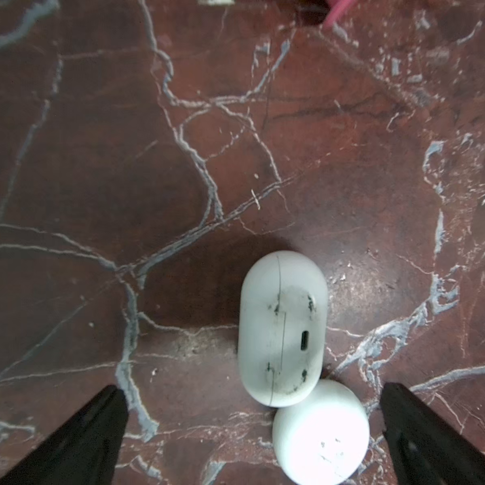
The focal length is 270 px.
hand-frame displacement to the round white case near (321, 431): Right: 3 centimetres / down: 4 centimetres / forward: 1 centimetre
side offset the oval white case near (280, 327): Right: 1 centimetre
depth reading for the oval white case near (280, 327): 11 centimetres
